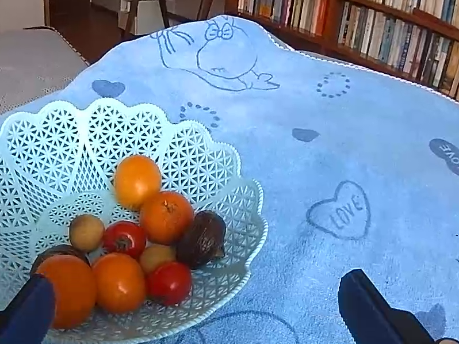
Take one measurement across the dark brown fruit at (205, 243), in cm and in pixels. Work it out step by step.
Real size ~ 2.8 cm
Edges: (186, 229), (223, 256)
Size in pixels = sqrt((223 - 186)**2 + (256 - 229)**2) = 46 px
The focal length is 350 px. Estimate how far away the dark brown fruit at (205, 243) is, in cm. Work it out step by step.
Depth = focal length * real size / size in pixels = 350 * 2.8 / 46 = 21.3 cm
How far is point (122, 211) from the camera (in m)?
0.275
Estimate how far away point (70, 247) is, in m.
0.219
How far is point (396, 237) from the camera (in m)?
0.272
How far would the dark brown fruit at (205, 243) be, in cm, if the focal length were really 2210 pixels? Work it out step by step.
Depth = focal length * real size / size in pixels = 2210 * 2.8 / 46 = 134.5 cm
